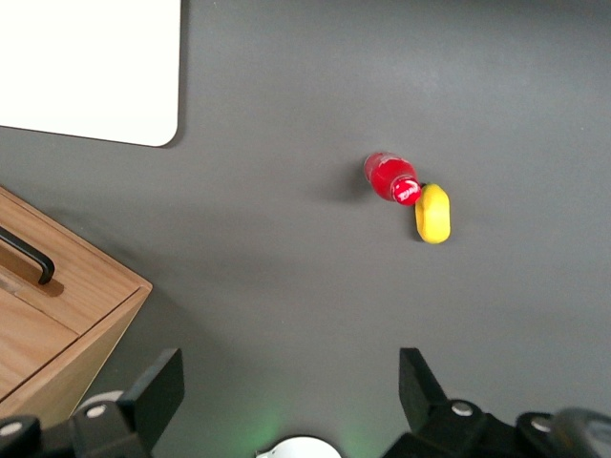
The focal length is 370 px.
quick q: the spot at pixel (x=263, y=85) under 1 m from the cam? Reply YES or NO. YES.
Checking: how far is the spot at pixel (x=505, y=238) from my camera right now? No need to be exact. 55 cm.
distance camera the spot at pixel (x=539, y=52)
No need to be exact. 48 cm.
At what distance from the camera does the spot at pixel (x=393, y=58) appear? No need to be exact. 48 cm.
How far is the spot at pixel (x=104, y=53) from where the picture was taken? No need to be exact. 49 cm.
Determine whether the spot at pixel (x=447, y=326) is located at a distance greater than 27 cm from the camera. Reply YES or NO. YES.
